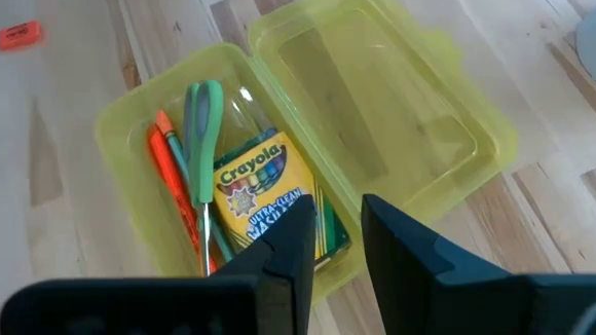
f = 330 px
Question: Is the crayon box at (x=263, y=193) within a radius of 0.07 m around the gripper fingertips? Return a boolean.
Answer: False

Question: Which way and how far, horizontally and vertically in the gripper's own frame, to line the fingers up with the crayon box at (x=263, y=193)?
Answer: 0.045 m left, 0.062 m down

